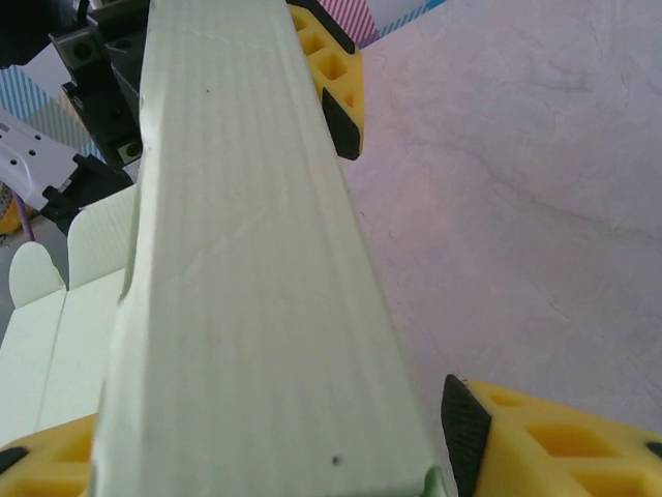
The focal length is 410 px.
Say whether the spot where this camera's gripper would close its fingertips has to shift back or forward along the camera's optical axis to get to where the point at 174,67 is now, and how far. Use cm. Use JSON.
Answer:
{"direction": "forward", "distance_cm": 2.0}

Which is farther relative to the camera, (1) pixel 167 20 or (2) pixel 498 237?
(2) pixel 498 237

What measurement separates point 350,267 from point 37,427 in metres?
0.192

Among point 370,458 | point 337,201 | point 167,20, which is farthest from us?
point 167,20

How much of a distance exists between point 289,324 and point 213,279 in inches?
0.63

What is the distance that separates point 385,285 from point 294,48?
24.9cm

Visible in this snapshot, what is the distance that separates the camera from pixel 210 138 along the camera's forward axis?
0.308 ft

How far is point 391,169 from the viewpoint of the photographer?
0.431 meters

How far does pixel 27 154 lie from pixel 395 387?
1.508 ft

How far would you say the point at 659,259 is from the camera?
26.0 centimetres

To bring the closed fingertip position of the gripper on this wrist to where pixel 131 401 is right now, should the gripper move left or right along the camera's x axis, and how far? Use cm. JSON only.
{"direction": "left", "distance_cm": 2.8}

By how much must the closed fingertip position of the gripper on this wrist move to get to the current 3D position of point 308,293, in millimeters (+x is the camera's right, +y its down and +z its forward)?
(-4, -28, -26)

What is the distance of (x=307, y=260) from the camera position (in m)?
0.071

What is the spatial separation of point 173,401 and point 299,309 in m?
0.022

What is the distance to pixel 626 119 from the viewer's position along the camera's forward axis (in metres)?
0.334

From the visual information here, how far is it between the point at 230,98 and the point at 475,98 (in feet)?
1.315

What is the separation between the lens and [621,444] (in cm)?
6.2

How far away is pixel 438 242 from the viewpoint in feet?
1.138

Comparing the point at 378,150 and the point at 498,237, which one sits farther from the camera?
the point at 378,150

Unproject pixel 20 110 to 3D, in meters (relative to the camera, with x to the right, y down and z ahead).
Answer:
(-0.490, -0.224, 0.645)

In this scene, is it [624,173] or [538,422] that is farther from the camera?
[624,173]

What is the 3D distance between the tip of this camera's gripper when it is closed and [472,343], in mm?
217

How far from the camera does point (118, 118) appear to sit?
16.4cm

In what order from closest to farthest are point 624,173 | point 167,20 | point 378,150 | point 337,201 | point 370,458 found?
point 370,458 < point 337,201 < point 167,20 < point 624,173 < point 378,150

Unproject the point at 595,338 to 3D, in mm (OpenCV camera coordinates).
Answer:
(167, 55, 250)

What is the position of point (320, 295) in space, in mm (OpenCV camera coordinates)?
(-1, 7, 66)

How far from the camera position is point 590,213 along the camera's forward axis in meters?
0.300
